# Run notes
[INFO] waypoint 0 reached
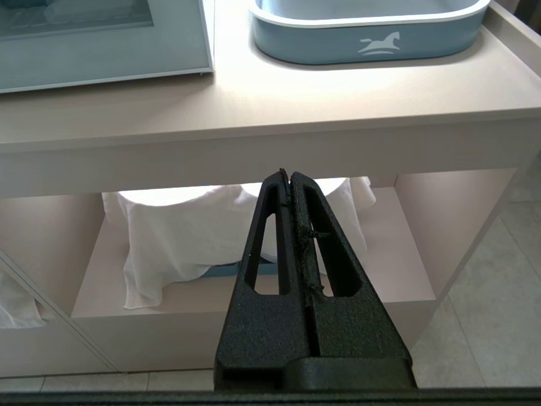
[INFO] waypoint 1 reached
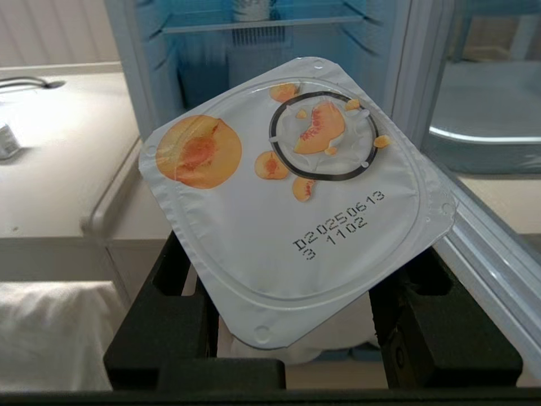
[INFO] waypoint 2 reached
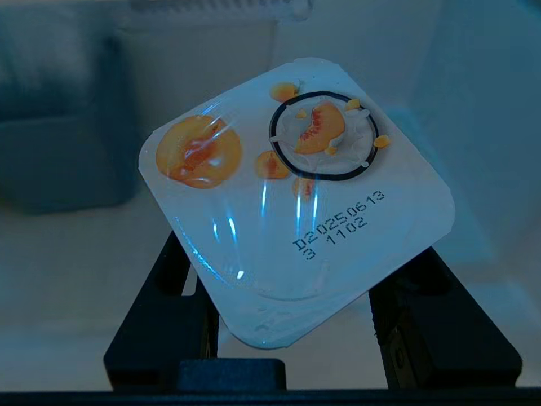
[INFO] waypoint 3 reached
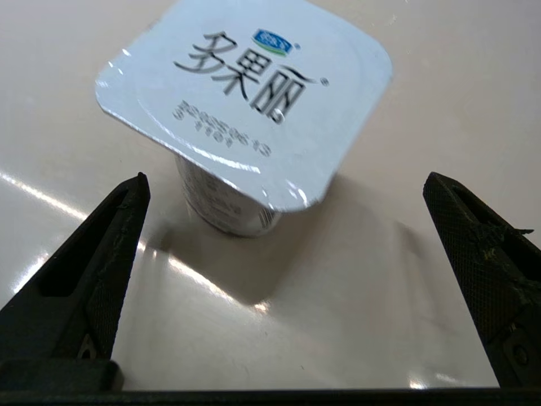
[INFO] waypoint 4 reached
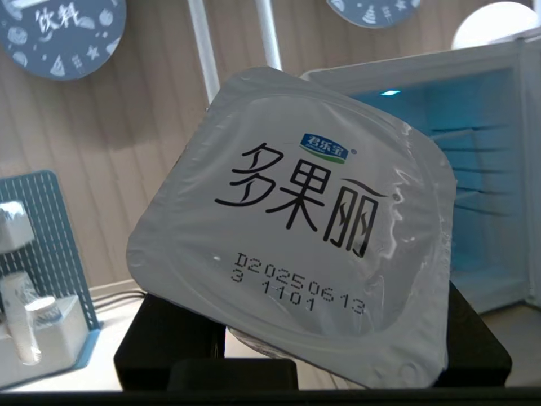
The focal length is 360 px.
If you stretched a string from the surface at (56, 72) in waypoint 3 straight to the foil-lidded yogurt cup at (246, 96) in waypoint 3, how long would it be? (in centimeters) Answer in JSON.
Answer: {"answer_cm": 12.7}
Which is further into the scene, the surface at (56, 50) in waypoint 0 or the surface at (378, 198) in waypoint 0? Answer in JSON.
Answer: {"answer": "surface at (378, 198) in waypoint 0"}
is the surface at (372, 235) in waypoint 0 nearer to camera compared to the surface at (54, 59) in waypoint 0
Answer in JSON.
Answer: {"answer": false}
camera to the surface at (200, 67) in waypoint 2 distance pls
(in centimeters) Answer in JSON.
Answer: {"answer_cm": 26.0}
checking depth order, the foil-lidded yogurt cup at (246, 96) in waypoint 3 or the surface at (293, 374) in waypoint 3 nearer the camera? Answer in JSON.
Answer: {"answer": "foil-lidded yogurt cup at (246, 96) in waypoint 3"}
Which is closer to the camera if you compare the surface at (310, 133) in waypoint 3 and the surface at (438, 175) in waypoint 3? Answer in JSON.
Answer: {"answer": "surface at (310, 133) in waypoint 3"}
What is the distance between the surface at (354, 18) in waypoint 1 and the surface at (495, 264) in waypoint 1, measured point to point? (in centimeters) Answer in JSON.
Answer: {"answer_cm": 38.2}
